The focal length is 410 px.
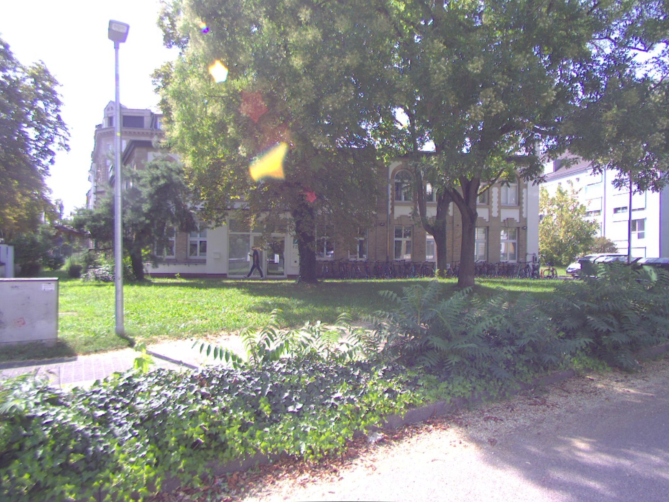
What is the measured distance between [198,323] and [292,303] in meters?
2.89

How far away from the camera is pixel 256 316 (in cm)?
834

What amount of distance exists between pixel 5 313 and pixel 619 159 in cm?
891

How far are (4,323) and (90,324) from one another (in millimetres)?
1472

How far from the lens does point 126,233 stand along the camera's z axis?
18.3 meters

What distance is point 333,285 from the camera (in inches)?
567

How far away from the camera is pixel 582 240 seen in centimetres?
3918

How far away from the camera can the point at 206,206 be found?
1866 cm

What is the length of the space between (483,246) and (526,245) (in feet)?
9.26

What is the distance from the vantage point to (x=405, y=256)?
2637 centimetres

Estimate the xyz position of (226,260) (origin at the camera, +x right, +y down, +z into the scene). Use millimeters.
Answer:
(-6544, 572, 25232)

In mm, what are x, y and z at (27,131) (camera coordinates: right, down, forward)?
(-17423, -6516, 24047)

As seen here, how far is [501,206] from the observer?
26744 millimetres

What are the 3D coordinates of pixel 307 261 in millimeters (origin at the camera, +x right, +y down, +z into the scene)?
(-1177, 449, 18208)

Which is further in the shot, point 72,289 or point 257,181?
point 72,289

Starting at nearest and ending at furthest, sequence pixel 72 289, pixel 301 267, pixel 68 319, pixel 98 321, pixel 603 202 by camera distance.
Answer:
pixel 98 321
pixel 68 319
pixel 72 289
pixel 301 267
pixel 603 202

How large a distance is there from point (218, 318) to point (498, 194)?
2370cm

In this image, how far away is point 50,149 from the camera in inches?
1188

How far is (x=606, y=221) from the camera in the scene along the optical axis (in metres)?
49.3

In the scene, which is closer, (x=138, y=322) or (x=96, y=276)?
(x=138, y=322)

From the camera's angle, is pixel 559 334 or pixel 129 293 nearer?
pixel 559 334

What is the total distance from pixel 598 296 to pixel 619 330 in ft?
1.60

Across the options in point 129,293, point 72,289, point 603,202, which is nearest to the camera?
point 129,293
